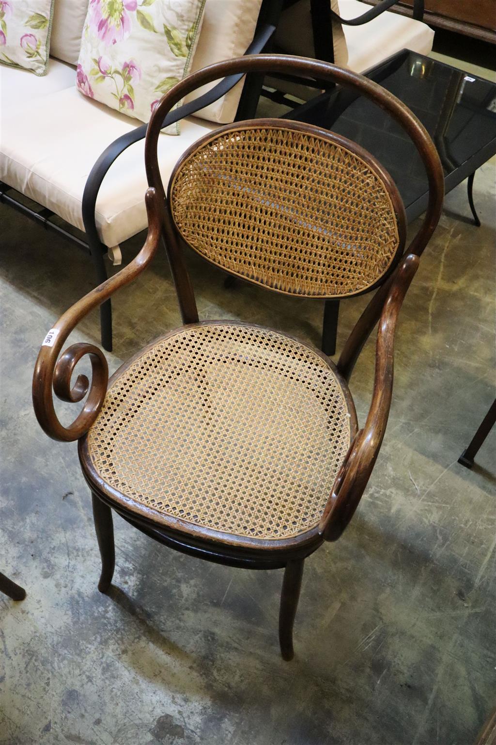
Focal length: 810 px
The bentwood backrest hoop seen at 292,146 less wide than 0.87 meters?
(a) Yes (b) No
a
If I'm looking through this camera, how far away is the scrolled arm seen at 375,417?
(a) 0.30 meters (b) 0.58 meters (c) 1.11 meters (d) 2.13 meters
c
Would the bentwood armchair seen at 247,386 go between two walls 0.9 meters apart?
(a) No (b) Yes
b
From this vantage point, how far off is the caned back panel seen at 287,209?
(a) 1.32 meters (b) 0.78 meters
a
